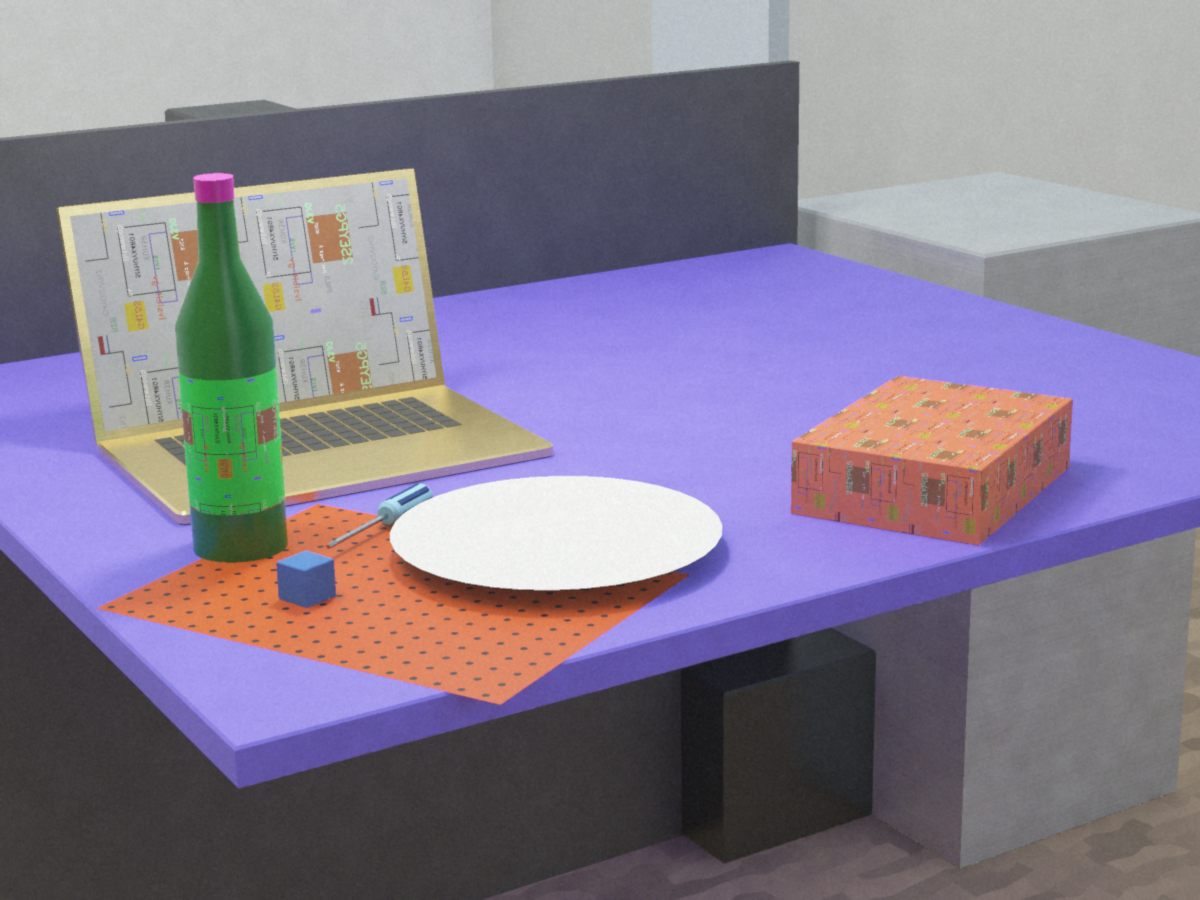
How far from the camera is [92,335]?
189.4 centimetres

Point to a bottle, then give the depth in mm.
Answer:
(229, 394), 1581 mm

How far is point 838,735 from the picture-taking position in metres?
2.876

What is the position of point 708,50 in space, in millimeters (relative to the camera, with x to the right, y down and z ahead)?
(177, -653, 3347)

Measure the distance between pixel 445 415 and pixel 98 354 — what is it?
0.327 m

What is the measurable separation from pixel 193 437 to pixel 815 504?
50.8 centimetres

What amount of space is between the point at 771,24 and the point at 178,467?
1.666 m

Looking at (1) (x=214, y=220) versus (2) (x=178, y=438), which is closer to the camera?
(1) (x=214, y=220)

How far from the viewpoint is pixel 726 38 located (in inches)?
129.86

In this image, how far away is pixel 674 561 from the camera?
1.567 m

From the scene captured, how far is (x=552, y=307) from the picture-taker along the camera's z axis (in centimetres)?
242.0

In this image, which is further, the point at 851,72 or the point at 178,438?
the point at 851,72

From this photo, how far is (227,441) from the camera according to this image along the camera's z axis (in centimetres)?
159.2

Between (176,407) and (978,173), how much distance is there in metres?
2.739

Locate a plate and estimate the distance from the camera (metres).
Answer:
(556, 532), 1.665 metres

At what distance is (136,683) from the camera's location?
1.466 metres

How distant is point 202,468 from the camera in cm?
160.4

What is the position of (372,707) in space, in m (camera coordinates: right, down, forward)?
(-0.151, 0.171, 1.360)
